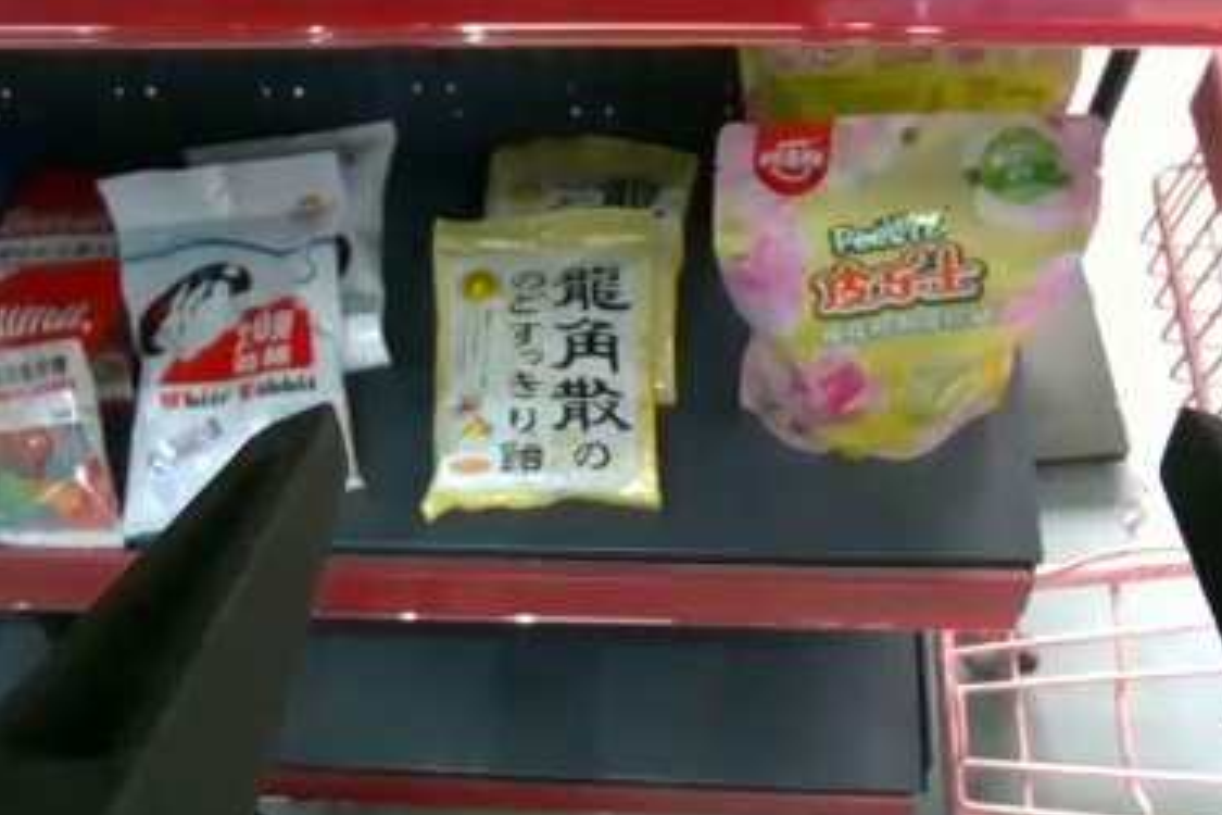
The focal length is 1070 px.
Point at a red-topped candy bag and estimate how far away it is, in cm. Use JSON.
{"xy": [14, 477], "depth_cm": 60.2}
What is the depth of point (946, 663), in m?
0.99
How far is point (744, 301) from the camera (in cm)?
51.7
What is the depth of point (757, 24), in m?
0.22
